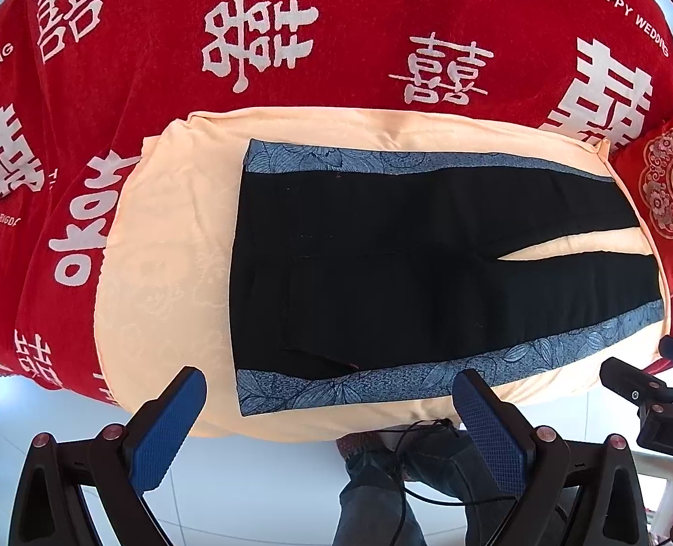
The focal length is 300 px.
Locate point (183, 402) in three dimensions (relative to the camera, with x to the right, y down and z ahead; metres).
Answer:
(-0.054, 0.046, 0.088)

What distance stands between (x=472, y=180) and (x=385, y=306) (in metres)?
0.25

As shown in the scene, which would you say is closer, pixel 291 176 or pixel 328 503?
pixel 291 176

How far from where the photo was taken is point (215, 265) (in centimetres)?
36.0

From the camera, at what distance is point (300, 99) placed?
448 millimetres

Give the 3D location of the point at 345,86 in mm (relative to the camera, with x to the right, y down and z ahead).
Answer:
(17, -319, 435)

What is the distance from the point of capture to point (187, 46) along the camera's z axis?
32.7 centimetres

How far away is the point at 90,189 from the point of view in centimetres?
41.5

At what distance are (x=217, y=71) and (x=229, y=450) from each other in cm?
89.4

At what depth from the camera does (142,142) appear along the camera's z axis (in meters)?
0.44

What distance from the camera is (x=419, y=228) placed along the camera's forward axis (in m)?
0.38

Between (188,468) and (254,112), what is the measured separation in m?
0.93

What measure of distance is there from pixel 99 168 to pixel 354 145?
0.51m

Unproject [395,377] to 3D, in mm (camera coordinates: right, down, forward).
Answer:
(66, 114, 307)

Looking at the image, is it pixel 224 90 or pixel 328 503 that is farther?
pixel 328 503

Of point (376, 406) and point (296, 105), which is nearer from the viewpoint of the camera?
point (376, 406)

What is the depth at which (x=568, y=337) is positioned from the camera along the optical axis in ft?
1.06

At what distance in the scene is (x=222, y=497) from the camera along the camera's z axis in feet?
2.09

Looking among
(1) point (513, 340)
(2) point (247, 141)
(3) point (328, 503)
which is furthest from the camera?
(3) point (328, 503)

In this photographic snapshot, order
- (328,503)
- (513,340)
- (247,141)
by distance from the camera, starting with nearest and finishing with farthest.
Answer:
1. (513,340)
2. (247,141)
3. (328,503)

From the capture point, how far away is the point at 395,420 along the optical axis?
350 mm

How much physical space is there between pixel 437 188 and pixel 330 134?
0.20 meters
